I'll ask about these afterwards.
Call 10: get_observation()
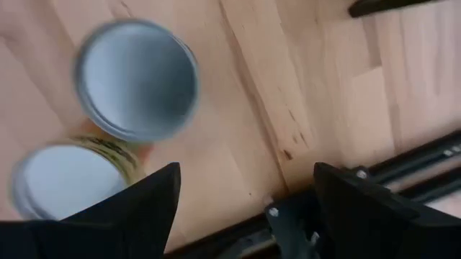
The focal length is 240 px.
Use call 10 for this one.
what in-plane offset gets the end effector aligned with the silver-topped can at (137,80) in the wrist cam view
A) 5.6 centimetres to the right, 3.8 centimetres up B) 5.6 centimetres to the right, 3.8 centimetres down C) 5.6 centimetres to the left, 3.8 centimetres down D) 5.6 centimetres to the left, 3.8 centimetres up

D)

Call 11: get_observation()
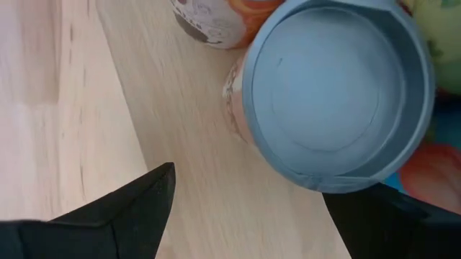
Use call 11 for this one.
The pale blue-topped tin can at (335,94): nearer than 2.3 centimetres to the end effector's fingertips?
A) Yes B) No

B)

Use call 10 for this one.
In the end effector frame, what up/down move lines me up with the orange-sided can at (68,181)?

1.4 centimetres down

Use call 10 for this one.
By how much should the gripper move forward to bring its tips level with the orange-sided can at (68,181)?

1.3 centimetres

